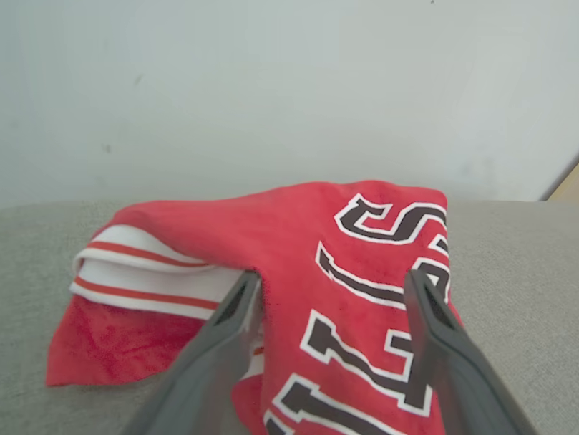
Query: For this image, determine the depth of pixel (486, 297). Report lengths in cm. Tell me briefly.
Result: That's 24 centimeters.
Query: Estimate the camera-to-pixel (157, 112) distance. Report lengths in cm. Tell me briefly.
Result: I'd say 47 centimeters.
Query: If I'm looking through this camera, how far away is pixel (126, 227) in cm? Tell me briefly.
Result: The camera is 14 centimeters from pixel (126, 227).
